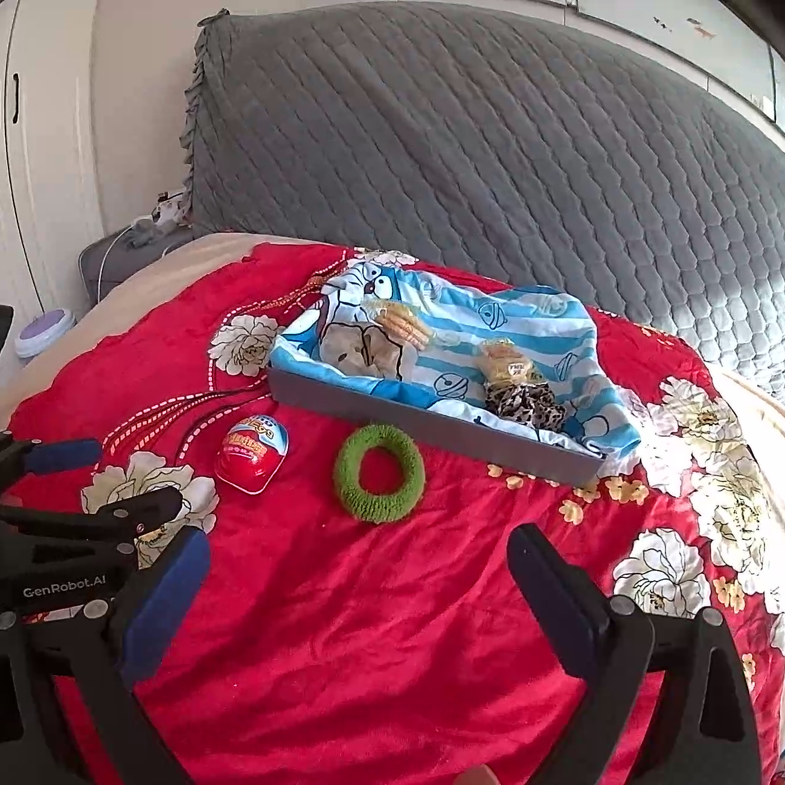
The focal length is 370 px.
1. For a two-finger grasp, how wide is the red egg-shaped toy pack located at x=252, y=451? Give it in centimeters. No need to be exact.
5 cm
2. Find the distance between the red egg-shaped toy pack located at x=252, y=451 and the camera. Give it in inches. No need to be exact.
10 in
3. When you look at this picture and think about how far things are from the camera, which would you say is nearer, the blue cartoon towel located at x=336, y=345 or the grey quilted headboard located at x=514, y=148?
the blue cartoon towel
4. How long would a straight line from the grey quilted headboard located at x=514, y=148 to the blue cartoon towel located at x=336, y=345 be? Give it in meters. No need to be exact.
0.51 m
